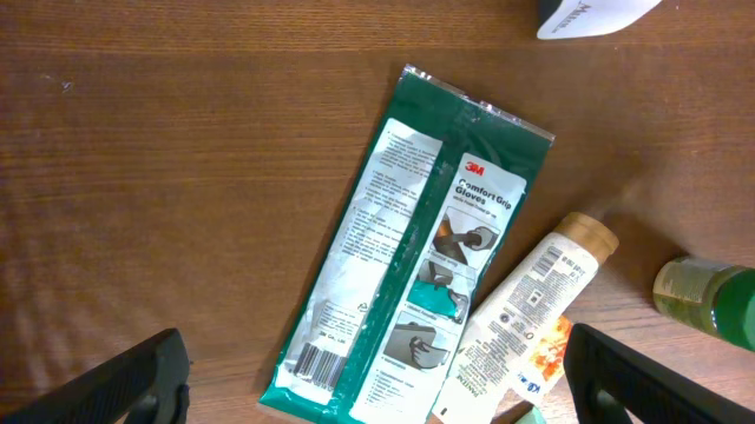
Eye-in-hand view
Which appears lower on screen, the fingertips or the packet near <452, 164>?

The fingertips.

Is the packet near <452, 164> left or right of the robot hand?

Right.

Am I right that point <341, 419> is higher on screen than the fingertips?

No.

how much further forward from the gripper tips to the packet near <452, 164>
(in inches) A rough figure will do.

About 9 in.

